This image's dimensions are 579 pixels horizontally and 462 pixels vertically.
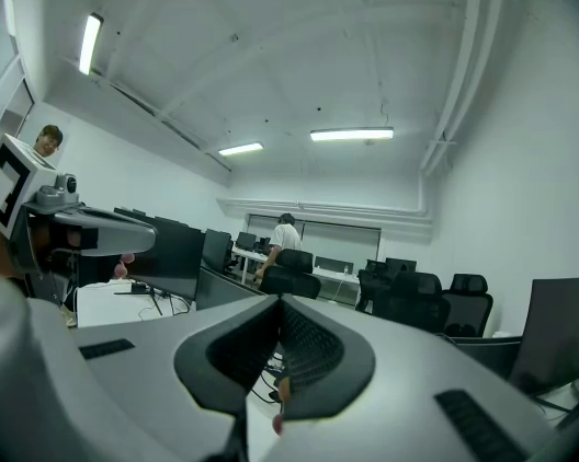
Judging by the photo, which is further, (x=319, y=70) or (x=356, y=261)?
(x=356, y=261)

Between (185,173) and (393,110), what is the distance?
15.380ft

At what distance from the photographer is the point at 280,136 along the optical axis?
3202 millimetres

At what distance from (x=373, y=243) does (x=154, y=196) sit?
5012mm

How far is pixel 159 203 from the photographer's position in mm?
3200

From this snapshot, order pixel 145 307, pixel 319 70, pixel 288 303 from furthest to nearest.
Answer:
1. pixel 319 70
2. pixel 145 307
3. pixel 288 303

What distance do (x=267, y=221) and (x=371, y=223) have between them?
2.65m

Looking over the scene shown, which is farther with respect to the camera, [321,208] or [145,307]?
[321,208]

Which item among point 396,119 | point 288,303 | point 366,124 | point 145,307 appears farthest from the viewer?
point 366,124

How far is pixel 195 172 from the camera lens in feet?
12.95

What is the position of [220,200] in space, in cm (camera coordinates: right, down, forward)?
(-206.2, -88.7, 467.6)

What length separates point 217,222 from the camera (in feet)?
15.85

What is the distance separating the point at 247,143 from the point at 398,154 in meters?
3.05

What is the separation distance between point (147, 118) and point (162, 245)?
3998mm

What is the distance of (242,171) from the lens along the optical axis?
15.824 ft

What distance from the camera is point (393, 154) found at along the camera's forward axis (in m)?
2.86

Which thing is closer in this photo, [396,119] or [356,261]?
[396,119]

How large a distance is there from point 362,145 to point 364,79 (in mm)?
1396

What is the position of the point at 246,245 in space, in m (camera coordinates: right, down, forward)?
(-1.128, 0.396, 4.237)

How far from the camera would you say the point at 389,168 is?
2.92 metres

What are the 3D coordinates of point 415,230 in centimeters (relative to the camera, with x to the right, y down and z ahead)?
(254.3, 3.4, 291.0)

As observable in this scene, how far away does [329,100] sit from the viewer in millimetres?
2099

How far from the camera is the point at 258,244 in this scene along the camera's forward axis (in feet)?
13.87
